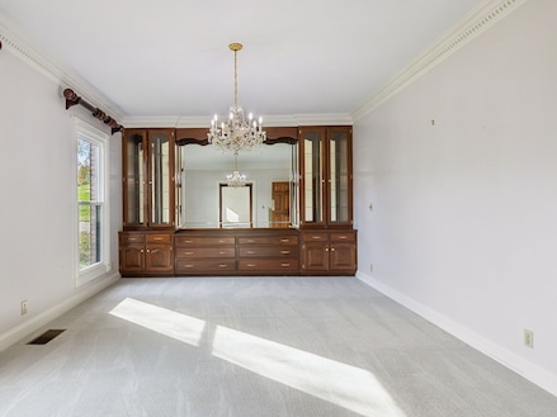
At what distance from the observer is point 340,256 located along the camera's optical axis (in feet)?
19.5

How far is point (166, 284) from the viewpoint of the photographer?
5110mm

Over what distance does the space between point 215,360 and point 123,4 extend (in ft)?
8.82

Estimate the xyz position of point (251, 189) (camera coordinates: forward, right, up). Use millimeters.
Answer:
(9186, -736, 479)

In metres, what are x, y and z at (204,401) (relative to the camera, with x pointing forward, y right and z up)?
(2.02, -0.44, -1.13)

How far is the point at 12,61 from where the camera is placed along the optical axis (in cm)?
272

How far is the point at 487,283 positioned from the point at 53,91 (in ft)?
14.1

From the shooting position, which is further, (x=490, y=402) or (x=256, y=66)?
(x=256, y=66)

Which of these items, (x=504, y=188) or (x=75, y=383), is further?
(x=504, y=188)

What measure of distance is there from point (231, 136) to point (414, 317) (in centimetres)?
264

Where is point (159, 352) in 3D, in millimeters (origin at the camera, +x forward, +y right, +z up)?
(2660, -937, -1131)

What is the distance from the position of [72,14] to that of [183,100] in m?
2.27

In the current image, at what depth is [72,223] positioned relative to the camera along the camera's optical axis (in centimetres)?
382

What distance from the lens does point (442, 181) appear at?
3.58 metres

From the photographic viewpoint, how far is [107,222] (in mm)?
4980

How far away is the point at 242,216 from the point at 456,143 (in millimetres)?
5917

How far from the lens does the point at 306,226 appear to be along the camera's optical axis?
5982mm

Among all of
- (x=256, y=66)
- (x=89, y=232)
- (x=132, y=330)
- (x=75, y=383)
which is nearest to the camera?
(x=75, y=383)

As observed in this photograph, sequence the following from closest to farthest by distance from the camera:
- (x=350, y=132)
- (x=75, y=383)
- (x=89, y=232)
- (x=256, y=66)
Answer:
(x=75, y=383)
(x=256, y=66)
(x=89, y=232)
(x=350, y=132)

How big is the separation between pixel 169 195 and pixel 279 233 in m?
1.94

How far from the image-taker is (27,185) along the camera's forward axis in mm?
2920

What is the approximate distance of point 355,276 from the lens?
19.3ft

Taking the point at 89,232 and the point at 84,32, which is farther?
the point at 89,232
